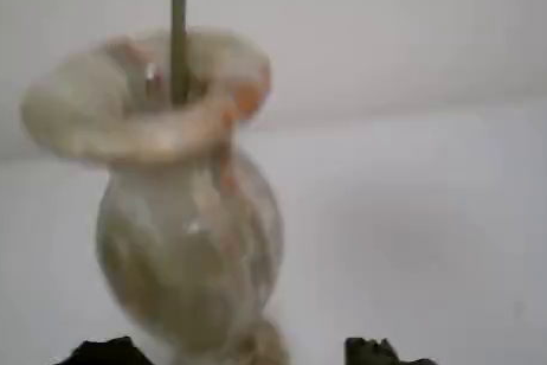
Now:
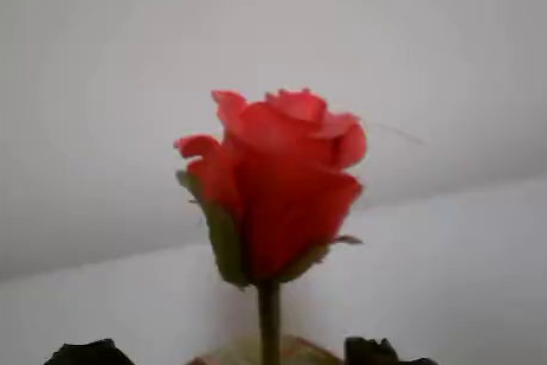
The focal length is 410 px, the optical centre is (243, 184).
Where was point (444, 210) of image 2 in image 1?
[341, 138]
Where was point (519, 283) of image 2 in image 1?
[389, 183]
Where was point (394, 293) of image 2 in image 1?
[290, 192]
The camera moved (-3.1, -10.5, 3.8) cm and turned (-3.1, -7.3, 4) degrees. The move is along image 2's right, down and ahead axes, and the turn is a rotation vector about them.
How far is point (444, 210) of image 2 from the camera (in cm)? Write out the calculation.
Match in image 1: (341, 138)
Lens distortion: small
Without the rotation = (341, 138) rotated by (3.1, 7.3, -4) degrees = (395, 104)
Parallax in y = 104 - 210 = -106 px
Pixels from centre = 104 - 184 = -80 px
Depth = (focal length × move down - pixels from centre × move ahead) / parallax = (410 × (-10.5) - (-80) × 3.8) / (-106) = (-4305 - (-304)) / (-106) = -4001 / (-106) = 37.7 cm
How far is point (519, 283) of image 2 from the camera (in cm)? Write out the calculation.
Match in image 1: (389, 183)
Lens distortion: small
Without the rotation = (389, 183) rotated by (3.1, 7.3, -4) degrees = (450, 147)
Parallax in y = 147 - 283 = -136 px
Pixels from centre = 147 - 184 = -37 px
Depth = (focal length × move down - pixels from centre × move ahead) / parallax = (410 × (-10.5) - (-37) × 3.8) / (-136) = (-4305 - (-140.6)) / (-136) = -4164.4 / (-136) = 30.6 cm
